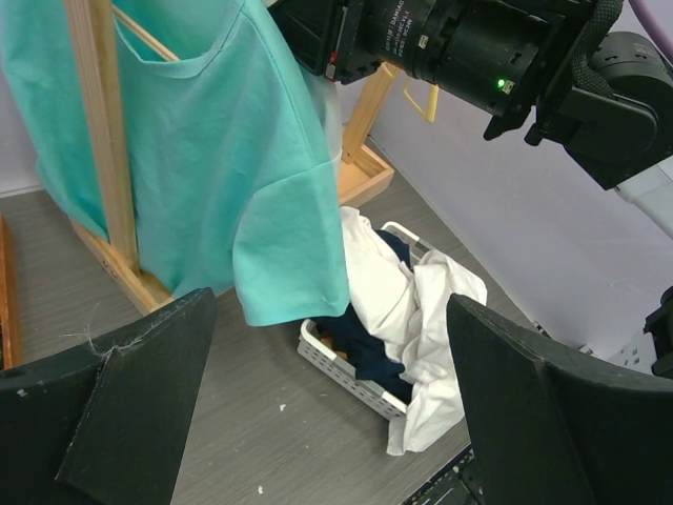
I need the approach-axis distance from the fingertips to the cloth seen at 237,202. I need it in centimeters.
19.5 cm
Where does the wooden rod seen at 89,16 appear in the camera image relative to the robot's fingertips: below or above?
above
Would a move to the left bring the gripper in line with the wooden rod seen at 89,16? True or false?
true
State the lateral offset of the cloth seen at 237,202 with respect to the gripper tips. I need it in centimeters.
left by 9.0 cm
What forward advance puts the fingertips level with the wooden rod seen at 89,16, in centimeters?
24.6 cm
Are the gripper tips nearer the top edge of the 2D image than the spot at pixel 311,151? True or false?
false
